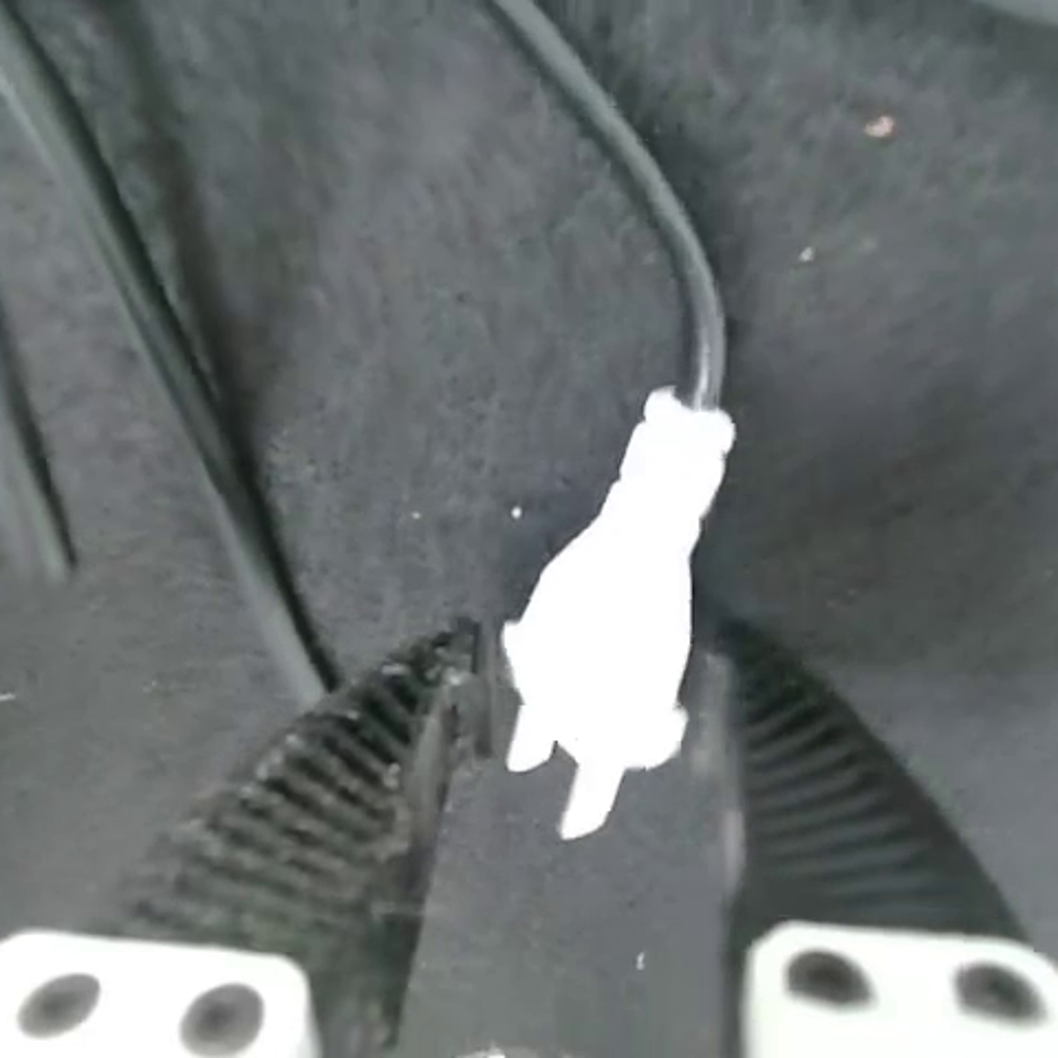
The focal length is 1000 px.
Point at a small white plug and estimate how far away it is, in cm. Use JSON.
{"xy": [598, 649], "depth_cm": 11.6}
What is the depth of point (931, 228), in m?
0.095
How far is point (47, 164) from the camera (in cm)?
9.3
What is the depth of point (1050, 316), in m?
0.100
